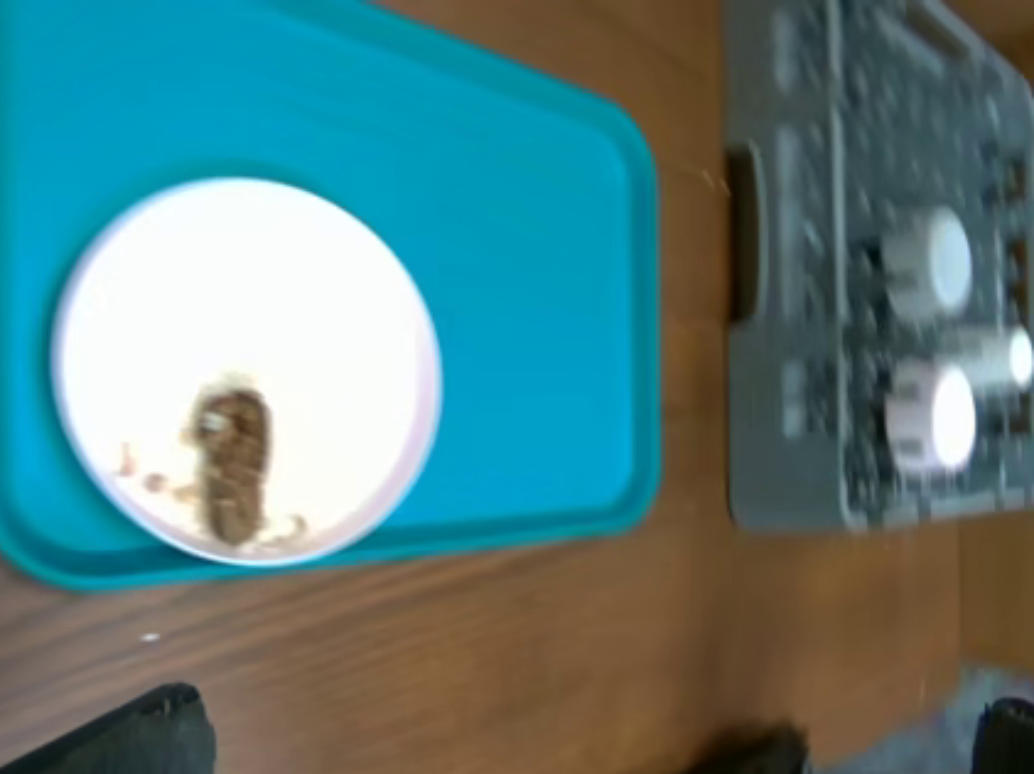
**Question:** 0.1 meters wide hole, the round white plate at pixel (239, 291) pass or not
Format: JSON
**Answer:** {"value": false}

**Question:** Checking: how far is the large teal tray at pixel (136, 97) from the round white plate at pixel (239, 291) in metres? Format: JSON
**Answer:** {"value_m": 0.096}

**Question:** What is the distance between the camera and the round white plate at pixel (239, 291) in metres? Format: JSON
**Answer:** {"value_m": 0.387}

